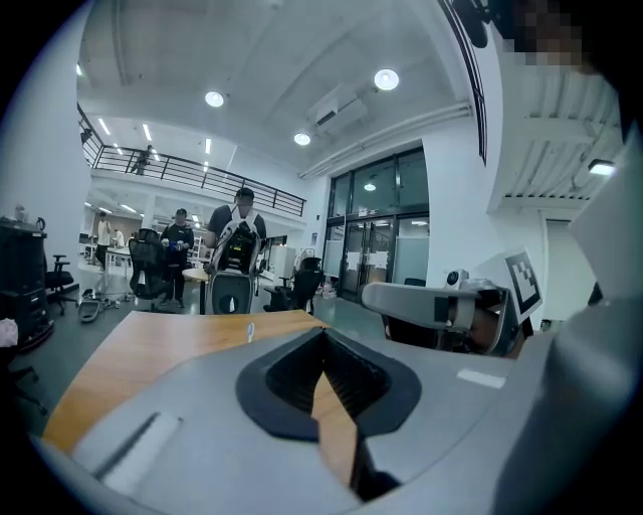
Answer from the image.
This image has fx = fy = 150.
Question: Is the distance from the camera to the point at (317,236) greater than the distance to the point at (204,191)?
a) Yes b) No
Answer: a

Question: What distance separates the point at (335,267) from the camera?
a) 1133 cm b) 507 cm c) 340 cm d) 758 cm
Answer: b

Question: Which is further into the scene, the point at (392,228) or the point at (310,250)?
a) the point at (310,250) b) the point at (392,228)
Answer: a

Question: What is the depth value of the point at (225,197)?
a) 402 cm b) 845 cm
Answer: a

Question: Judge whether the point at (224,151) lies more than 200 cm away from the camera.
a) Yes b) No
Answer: a

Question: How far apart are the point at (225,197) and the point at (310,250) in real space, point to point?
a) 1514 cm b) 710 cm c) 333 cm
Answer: c

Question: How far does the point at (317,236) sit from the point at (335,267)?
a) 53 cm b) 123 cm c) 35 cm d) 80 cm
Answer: b

